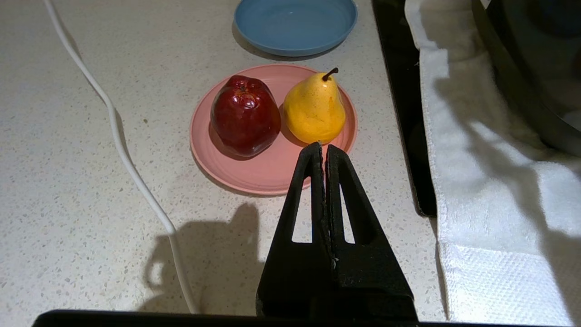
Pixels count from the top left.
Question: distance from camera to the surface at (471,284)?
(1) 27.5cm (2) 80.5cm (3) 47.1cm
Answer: 1

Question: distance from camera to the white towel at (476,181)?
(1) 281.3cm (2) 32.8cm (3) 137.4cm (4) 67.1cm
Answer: 2

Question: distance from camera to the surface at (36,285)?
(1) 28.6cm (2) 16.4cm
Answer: 1

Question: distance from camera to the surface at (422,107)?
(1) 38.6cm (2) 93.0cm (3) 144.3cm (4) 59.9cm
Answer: 1

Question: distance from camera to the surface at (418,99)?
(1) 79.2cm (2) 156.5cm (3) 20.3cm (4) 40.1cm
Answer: 4

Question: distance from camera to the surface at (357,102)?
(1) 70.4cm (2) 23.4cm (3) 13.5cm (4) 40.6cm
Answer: 4

